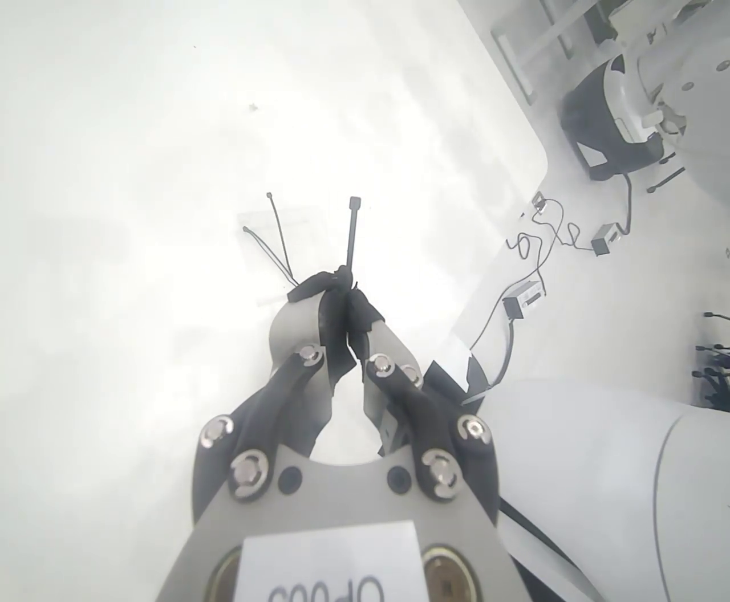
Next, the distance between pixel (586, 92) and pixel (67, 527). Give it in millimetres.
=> around 2744 millimetres
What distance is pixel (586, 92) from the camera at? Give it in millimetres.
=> around 1645 millimetres
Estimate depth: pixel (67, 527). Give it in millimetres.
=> around 223 millimetres
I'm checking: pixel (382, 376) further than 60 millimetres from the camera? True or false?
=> true
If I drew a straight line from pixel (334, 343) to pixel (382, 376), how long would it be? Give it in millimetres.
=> around 32 millimetres
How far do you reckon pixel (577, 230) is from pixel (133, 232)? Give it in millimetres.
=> around 2392 millimetres
